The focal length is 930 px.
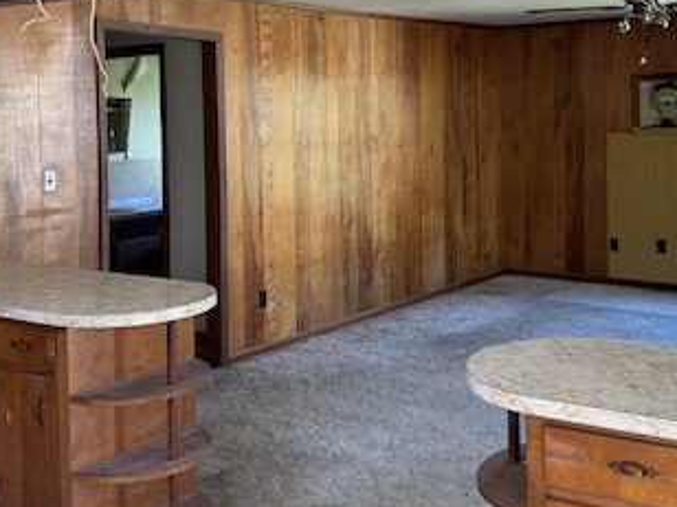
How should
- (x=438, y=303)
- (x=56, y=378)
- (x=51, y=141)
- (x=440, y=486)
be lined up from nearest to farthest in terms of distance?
(x=56, y=378), (x=440, y=486), (x=51, y=141), (x=438, y=303)

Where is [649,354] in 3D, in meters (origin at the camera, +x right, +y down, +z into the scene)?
(0.83, 0.27, 2.46)

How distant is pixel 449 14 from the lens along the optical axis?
6.82 metres

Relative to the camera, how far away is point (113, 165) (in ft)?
26.5

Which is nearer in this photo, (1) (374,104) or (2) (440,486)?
(2) (440,486)

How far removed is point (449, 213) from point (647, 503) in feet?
18.7

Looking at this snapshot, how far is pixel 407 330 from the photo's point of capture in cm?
648

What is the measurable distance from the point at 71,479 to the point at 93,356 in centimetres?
40

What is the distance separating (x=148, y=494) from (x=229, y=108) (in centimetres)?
279

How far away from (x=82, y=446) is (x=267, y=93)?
10.3 ft

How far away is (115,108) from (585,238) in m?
4.21

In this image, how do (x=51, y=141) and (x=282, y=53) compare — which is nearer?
(x=51, y=141)

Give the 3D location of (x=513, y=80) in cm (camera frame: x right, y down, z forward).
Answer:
(156, -155, 807)

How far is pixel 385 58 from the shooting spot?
269 inches

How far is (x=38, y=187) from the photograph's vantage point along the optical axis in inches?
184

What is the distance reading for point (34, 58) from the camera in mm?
4609

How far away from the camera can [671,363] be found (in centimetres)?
238

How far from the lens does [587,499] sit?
2.15 meters

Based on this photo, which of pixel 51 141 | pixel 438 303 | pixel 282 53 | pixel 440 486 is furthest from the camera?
pixel 438 303

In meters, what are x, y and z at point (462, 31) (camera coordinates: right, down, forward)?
(1.05, -1.88, 7.67)

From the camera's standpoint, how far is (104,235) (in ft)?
16.4

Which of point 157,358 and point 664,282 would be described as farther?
point 664,282

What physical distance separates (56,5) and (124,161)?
3.54 meters
